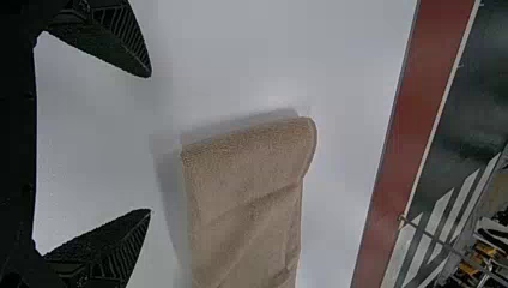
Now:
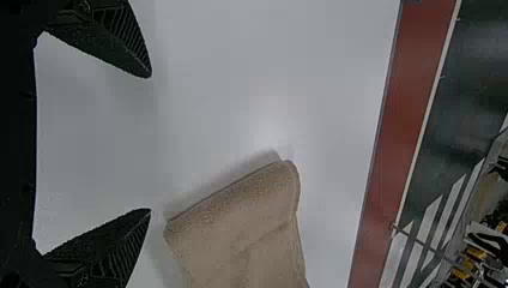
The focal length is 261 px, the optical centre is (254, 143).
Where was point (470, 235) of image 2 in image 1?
[480, 231]
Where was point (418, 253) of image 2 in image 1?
[426, 245]
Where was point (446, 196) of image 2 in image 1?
[457, 190]
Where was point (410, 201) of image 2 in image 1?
[420, 193]
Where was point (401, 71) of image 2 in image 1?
[418, 59]
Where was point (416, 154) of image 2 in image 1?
[428, 145]
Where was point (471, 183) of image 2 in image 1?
[484, 177]
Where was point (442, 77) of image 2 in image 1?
[461, 66]
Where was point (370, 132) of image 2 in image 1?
[387, 106]
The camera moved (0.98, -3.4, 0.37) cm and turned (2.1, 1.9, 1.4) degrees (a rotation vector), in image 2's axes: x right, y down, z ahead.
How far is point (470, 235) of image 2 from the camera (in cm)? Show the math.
In image 1: (480, 231)
Lens distortion: small
Corrected for the turn = (480, 231) rotated by (-2.1, -1.9, -1.4) degrees = (470, 234)
Parallax in y = 234 - 235 = -1 px, too small to triangulate
Depth by eye ≈ 575.0 cm
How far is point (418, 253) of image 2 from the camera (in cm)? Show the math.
In image 1: (426, 245)
Lens distortion: small
Corrected for the turn = (426, 245) rotated by (-2.1, -1.9, -1.4) degrees = (419, 250)
Parallax in y = 250 - 253 = -3 px, too small to triangulate
Depth by eye ≈ 437.0 cm
